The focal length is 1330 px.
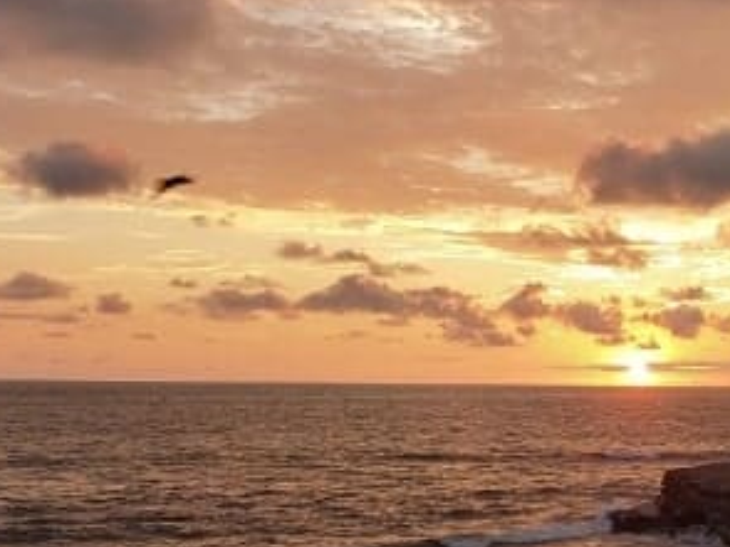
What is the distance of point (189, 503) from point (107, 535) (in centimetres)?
1306

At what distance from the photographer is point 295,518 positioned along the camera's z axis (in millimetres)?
67358

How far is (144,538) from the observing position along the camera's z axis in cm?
6022

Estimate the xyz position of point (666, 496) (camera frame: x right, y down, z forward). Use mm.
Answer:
(12686, 9429, 55254)

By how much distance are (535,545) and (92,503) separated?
29.4 metres

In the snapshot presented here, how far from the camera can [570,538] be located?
180 feet

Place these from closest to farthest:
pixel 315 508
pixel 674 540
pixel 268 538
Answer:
1. pixel 674 540
2. pixel 268 538
3. pixel 315 508

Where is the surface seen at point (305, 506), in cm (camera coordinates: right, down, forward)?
(-309, 1240, 7231)

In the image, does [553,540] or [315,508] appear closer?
[553,540]

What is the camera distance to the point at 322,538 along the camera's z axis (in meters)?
59.0

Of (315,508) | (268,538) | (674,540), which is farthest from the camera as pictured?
(315,508)

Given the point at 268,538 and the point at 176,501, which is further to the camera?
the point at 176,501

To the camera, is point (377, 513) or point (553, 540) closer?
point (553, 540)

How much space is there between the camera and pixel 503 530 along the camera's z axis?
59384 mm

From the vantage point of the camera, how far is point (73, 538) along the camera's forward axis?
197 feet

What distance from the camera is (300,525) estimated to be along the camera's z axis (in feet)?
211

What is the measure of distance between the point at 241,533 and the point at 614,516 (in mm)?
16966

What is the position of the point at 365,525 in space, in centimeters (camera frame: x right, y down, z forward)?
(4, 1189, 6352)

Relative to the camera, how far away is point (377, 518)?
66149 mm

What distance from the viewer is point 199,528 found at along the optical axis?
63608 mm

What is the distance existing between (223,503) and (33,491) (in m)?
13.2

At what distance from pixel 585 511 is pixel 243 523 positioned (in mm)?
16751

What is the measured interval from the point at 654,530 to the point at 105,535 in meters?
24.1
